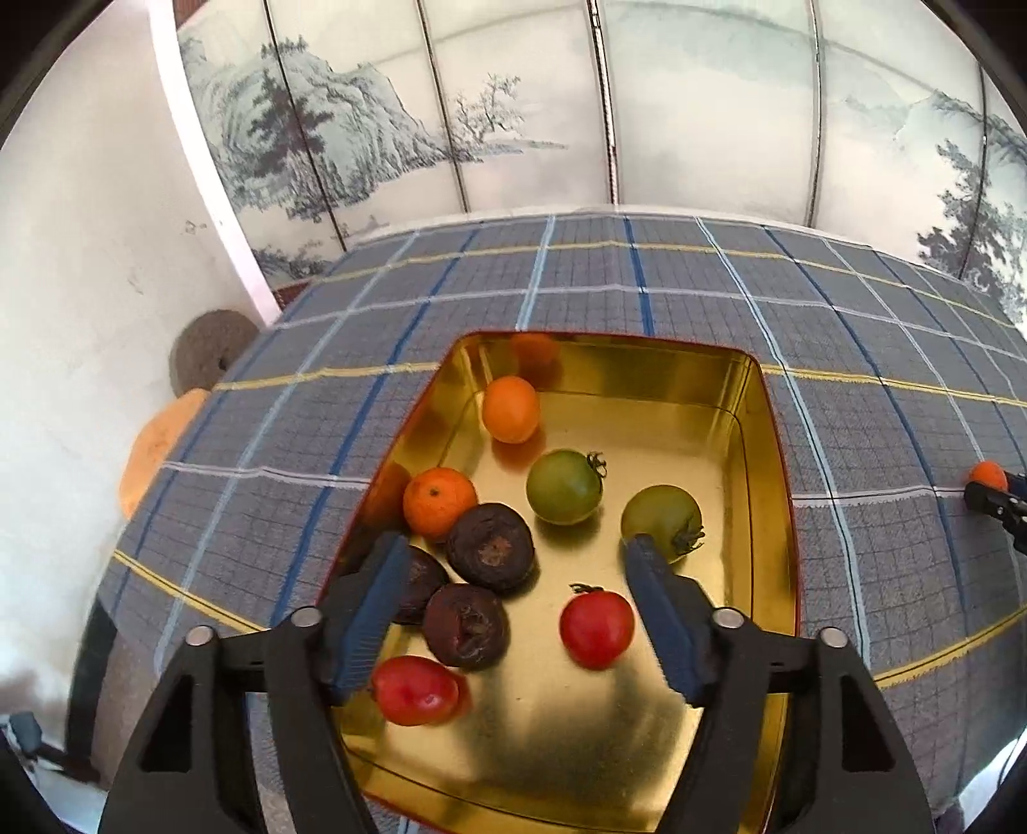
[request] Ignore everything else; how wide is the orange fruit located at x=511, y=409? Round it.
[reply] roughly 0.03m
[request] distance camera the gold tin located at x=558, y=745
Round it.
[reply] Its depth is about 0.12m.
